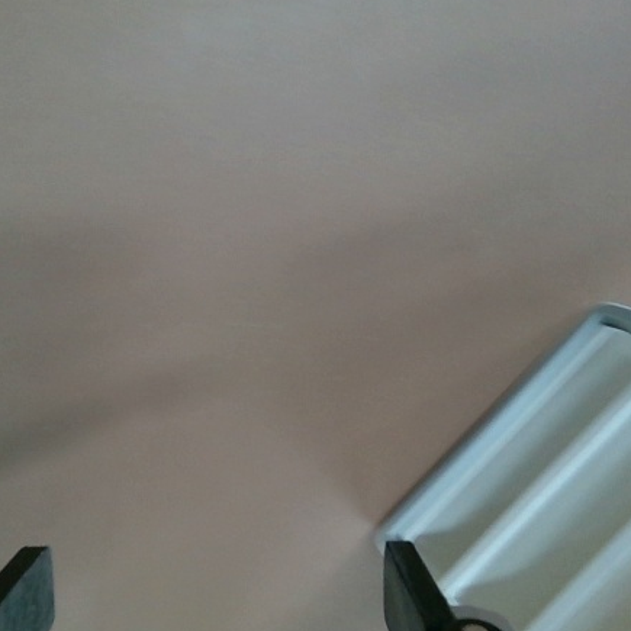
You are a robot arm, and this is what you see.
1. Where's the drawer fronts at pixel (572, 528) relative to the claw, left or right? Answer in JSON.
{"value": "right"}
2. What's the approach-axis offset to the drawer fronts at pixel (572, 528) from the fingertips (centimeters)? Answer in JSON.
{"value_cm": 21.9}
